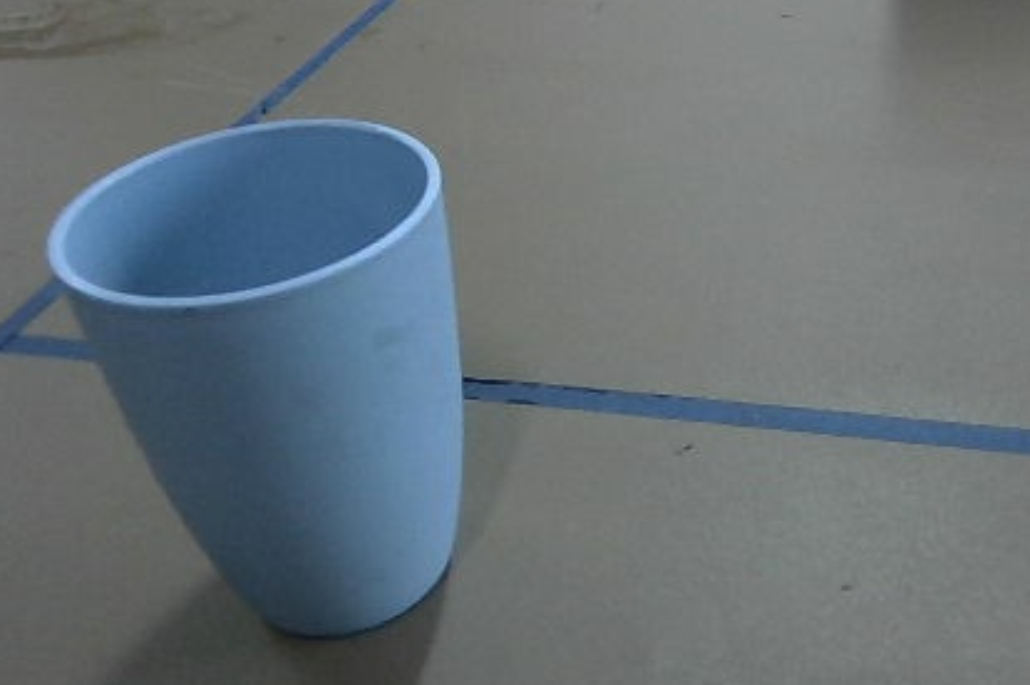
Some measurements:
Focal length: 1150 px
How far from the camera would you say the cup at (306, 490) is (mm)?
246 mm from the camera.

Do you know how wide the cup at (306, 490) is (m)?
Around 0.071 m, I'd say.

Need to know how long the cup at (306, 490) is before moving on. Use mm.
I'd say 121 mm.

